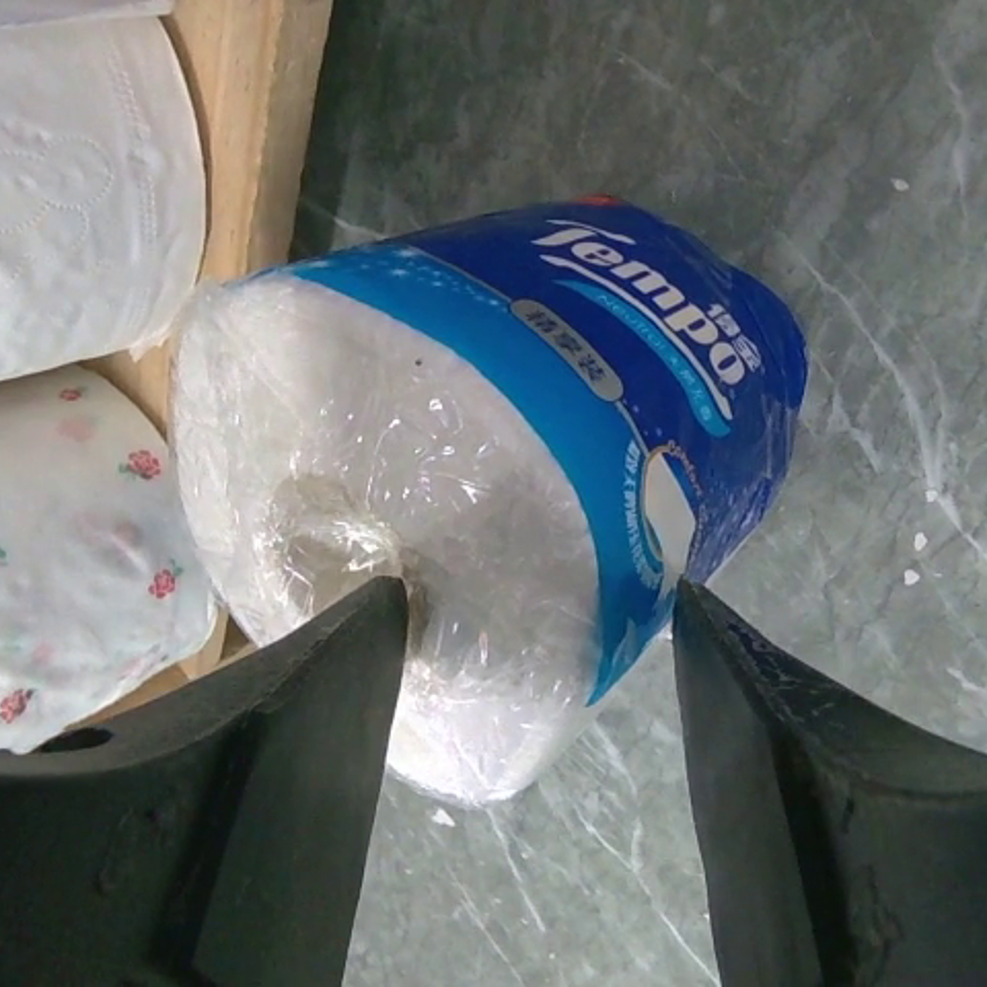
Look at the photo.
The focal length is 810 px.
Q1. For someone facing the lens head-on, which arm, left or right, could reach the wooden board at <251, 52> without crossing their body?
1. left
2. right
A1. 2.

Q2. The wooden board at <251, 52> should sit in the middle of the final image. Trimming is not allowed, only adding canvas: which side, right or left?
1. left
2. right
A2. 1.

